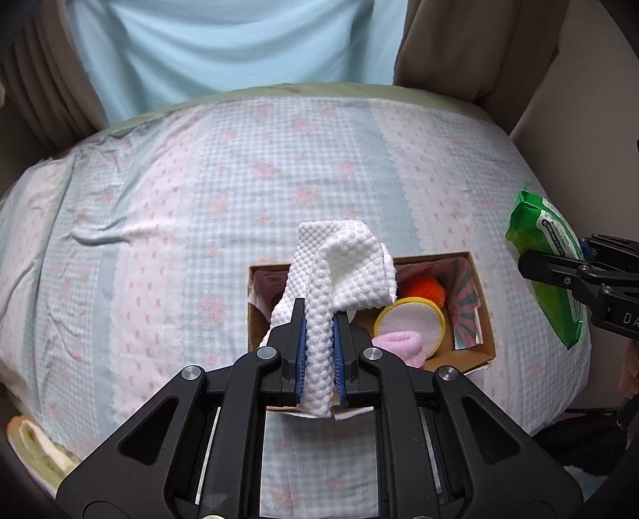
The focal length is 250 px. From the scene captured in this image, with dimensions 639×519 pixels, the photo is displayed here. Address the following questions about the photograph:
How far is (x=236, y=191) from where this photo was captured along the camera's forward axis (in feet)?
1.504

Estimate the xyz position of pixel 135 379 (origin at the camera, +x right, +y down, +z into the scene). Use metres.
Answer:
(-0.323, 0.235, 0.291)

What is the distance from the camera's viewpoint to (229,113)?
0.557 meters

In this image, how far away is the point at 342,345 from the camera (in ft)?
0.281

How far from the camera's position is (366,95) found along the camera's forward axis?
618 mm

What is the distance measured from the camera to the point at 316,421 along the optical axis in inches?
11.65

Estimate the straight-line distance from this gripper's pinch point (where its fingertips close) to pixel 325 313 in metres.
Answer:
0.024

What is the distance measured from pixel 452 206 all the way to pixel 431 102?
427 millimetres

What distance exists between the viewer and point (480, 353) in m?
0.279

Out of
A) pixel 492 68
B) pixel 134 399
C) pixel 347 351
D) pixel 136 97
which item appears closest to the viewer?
pixel 347 351

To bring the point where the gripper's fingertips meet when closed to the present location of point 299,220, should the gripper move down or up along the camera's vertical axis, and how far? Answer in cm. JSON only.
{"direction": "up", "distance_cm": 7.9}

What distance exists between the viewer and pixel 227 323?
0.355 meters

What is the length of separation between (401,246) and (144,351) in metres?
0.500

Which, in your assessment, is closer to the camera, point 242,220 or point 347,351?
point 347,351

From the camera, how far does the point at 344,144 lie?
525mm

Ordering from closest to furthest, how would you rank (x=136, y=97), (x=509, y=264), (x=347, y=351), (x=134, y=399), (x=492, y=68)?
(x=347, y=351) < (x=134, y=399) < (x=509, y=264) < (x=492, y=68) < (x=136, y=97)

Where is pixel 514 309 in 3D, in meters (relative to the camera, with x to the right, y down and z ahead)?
(0.400, 0.133, 0.378)

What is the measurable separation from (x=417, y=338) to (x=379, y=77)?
3.187ft

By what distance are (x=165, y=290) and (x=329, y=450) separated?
0.379m

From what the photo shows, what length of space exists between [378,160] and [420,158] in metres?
0.110

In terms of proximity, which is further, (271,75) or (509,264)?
(271,75)

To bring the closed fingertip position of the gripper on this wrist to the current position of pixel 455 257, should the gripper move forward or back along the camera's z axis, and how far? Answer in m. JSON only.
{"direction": "forward", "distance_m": 0.199}

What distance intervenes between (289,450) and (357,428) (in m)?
0.109

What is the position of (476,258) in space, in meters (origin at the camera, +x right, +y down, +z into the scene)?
(0.316, 0.028, 0.425)

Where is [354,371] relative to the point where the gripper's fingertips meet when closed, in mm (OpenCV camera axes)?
(12, 8, -56)

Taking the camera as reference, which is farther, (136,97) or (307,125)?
(136,97)

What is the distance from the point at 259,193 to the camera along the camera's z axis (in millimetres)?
459
